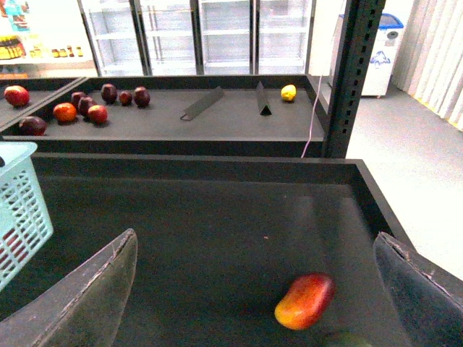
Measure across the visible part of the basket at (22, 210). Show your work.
Real span ≈ 23.4 cm
Edge pixels: (26, 142), (26, 263)
Apparent span = 263 − 142 = 121 px
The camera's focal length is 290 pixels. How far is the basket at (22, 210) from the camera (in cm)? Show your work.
Depth = focal length × real span ÷ apparent span = 290 × 23.4 ÷ 121 = 56.1 cm
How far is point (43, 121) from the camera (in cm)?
109.0
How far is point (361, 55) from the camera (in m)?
0.642
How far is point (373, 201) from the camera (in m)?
0.666
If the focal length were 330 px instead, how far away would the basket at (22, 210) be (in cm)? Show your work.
Depth = focal length × real span ÷ apparent span = 330 × 23.4 ÷ 121 = 63.8 cm
